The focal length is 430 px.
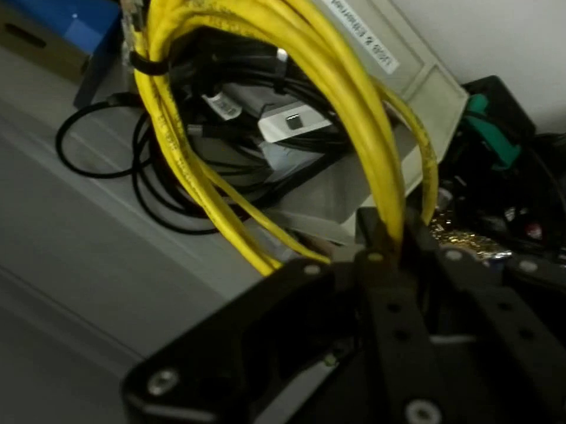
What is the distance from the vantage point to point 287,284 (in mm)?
112

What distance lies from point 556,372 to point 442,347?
23 millimetres

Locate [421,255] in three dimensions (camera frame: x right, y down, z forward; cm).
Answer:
(4.5, 1.4, 13.8)

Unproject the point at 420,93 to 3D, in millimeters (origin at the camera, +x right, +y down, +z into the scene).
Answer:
(99, -86, 307)

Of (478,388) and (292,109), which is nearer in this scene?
(478,388)

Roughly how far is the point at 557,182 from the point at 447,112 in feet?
0.344

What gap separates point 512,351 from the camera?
0.077 m

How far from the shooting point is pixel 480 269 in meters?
0.116

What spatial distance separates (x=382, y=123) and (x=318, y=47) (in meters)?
0.031

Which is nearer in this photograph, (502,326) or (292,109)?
(502,326)

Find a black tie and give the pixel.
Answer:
(148, 64)

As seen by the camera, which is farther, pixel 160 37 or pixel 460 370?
pixel 160 37

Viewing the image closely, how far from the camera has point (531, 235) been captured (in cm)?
35.9

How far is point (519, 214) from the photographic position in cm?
35.9

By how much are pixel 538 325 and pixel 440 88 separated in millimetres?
268

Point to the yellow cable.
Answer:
(378, 159)

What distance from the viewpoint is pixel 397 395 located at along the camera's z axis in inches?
2.65

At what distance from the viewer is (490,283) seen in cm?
10.7

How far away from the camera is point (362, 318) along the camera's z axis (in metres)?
0.093
